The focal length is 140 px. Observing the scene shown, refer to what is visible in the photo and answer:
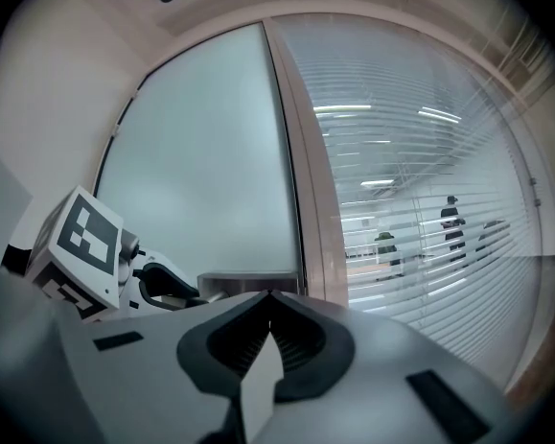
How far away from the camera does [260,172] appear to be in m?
0.265

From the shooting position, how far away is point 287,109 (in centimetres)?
24.7

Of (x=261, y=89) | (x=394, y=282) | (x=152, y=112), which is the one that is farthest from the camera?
(x=152, y=112)

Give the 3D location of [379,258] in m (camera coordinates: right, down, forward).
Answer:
(0.159, 0.057, 0.199)

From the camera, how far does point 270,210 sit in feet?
0.828

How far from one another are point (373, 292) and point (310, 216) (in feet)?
0.518

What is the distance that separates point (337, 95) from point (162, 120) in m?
0.544

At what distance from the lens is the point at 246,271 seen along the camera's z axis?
24.3cm

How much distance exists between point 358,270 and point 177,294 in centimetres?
27.3

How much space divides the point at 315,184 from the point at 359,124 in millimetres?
168

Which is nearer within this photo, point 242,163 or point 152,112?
point 242,163

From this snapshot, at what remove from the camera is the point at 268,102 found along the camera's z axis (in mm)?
286

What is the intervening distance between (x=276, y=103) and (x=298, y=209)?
0.873 ft

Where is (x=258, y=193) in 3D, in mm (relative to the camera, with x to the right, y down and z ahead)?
(-35, -53, 260)

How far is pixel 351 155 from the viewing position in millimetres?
221

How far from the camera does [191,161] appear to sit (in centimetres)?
29.9

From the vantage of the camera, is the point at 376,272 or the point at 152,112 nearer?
the point at 376,272

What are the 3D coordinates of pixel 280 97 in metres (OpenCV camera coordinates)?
(0.009, -0.291, 0.275)

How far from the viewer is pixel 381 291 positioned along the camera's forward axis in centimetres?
19.2

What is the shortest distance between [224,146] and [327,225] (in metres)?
0.270

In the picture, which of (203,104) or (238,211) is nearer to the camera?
(238,211)

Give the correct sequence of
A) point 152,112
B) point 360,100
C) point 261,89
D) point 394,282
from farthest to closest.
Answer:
point 152,112, point 261,89, point 360,100, point 394,282

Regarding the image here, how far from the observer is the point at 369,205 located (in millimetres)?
210
